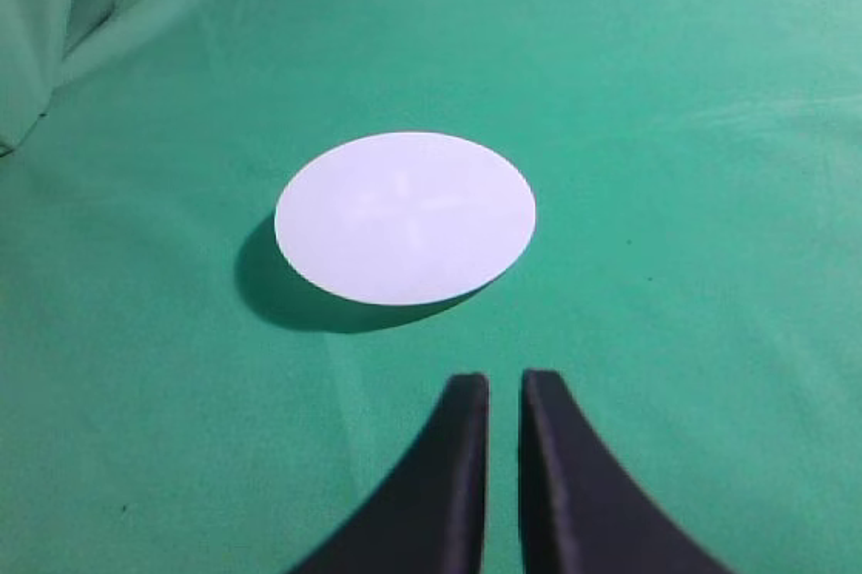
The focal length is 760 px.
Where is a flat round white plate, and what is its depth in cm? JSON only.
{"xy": [406, 215], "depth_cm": 34.9}
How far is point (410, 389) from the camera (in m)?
0.281
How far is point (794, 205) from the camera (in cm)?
33.1
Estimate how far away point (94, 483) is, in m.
0.266
